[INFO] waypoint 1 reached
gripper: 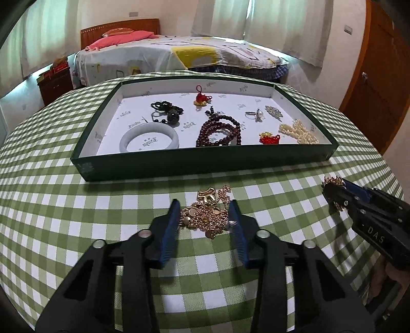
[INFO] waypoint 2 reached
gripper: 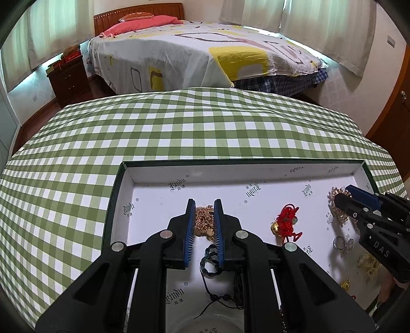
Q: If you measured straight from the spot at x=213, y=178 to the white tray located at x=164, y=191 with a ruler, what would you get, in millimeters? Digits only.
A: 50
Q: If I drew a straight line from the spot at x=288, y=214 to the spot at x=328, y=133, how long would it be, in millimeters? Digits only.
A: 203
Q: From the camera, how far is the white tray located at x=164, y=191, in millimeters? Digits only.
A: 151
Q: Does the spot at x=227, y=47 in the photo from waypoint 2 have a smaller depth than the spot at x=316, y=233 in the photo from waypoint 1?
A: no
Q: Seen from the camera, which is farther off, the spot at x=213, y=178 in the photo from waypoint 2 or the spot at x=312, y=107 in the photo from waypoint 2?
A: spot at x=312, y=107 in the photo from waypoint 2
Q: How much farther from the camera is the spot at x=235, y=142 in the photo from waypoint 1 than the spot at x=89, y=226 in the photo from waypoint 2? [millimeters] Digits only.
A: 66
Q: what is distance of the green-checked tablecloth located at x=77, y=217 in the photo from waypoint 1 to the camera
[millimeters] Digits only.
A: 105
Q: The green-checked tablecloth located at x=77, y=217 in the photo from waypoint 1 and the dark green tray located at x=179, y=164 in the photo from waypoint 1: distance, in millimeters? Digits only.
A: 114
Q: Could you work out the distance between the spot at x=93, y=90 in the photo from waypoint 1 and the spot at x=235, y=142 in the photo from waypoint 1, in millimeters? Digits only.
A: 381
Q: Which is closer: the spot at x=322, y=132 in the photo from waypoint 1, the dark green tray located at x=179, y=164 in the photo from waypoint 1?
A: dark green tray located at x=179, y=164 in the photo from waypoint 1
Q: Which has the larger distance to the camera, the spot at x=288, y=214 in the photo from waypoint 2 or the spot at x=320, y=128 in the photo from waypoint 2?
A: spot at x=320, y=128 in the photo from waypoint 2
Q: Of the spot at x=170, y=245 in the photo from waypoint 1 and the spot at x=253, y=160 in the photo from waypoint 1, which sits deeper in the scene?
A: spot at x=253, y=160 in the photo from waypoint 1
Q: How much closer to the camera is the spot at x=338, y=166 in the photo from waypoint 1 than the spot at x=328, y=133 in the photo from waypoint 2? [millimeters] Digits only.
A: 32
